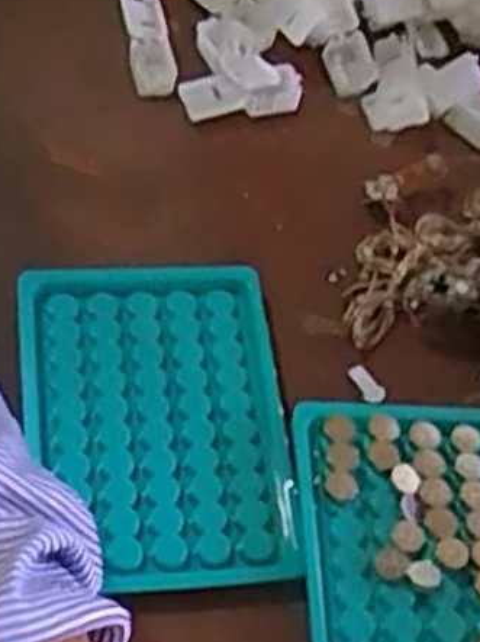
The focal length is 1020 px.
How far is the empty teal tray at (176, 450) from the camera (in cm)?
38.1
